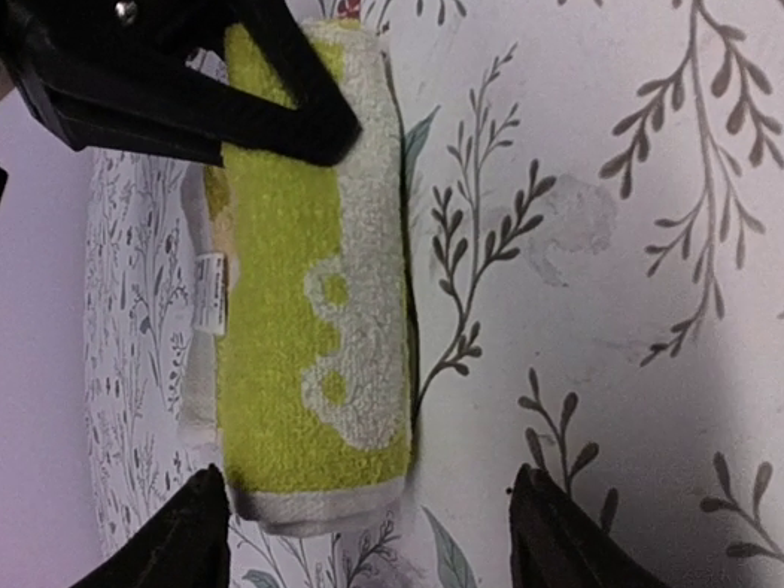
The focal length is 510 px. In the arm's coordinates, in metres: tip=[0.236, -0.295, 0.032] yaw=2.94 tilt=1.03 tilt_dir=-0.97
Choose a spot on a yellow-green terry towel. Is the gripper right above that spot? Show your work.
Yellow-green terry towel: pixel (310, 388)
Where the gripper would land: (461, 471)
Error right in the image ≈ -0.013 m
Error up in the image ≈ 0.022 m
Image right, in the arm's axes = (cos(yaw), sin(yaw)) = (cos(2.94), sin(2.94)) = (-0.980, 0.200)
Image up, in the arm's axes = (-sin(yaw), cos(yaw)) = (-0.200, -0.980)
Move = error right * image right + error up * image up = -0.013 * (-0.980, 0.200) + 0.022 * (-0.200, -0.980) = (0.008, -0.024) m
Target = tip + move = (0.236, -0.295) + (0.008, -0.024) = (0.244, -0.319) m
Distance to move = sqrt(0.008^2 + (-0.024)^2) = 0.025 m
Lined up (within 0.02 m)? 0.025 >= 0.02, so no
